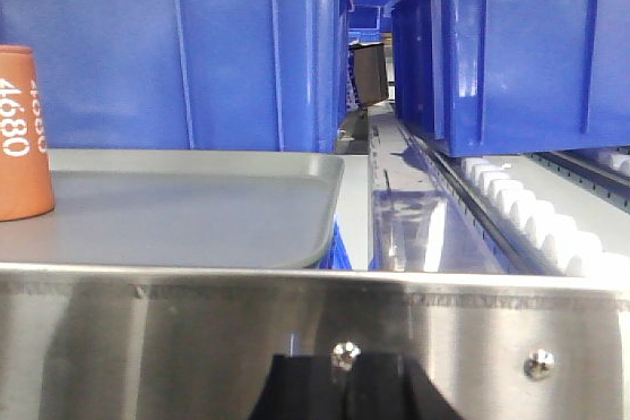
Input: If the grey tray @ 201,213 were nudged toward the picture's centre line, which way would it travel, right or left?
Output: right
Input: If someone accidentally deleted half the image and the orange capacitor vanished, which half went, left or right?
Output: left
